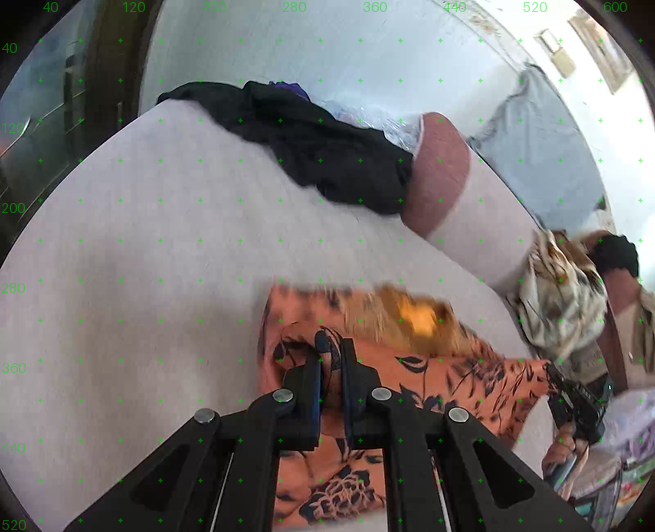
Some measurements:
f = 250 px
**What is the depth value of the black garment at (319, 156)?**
Depth: 35 cm.

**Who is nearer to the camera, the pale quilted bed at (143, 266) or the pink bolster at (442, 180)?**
The nearer one is the pale quilted bed.

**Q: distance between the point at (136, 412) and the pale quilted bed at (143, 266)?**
13 cm or so.

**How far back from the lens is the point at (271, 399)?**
Its depth is about 7 cm.

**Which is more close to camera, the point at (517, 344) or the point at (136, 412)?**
The closer one is the point at (136, 412).

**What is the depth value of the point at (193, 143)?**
Depth: 29 cm.

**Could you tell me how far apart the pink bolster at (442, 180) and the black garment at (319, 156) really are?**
Estimated: 28 cm.

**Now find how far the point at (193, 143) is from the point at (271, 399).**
My estimate is 36 cm.

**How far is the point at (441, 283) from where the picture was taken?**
42 cm from the camera.

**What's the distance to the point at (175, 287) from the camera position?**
Around 20 cm.

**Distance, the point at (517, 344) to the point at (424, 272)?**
It comes to 39 cm.

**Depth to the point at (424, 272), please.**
41 cm.

